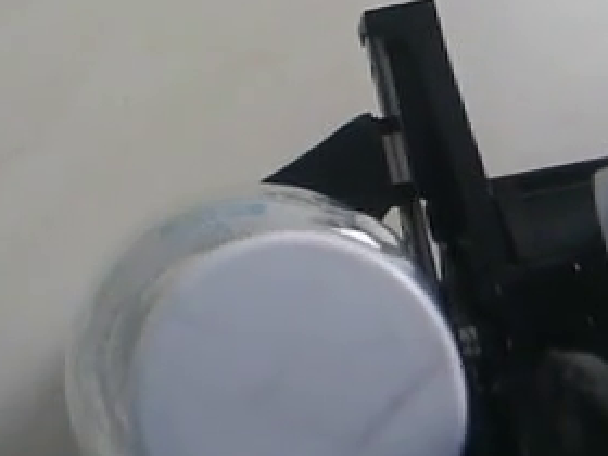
[request] From the camera, how far is the spot at pixel (591, 394)? Tell me briefly.
[reply] 109 millimetres.
[request] From the camera, how far is the spot at pixel (465, 200)? Tell me briefly.
[reply] 233 millimetres.
[request] From the camera, how far is the spot at pixel (183, 51)? Tell me briefly.
[reply] 366 millimetres.
[request] From the camera, how far is the spot at pixel (18, 124)? Tell me briefly.
[reply] 345 millimetres.
[request] From the camera, how far is the spot at pixel (5, 187)? Tell me briefly.
[reply] 338 millimetres.
[request] From the camera, how far is the spot at pixel (565, 198)? Tell me briefly.
[reply] 232 millimetres.
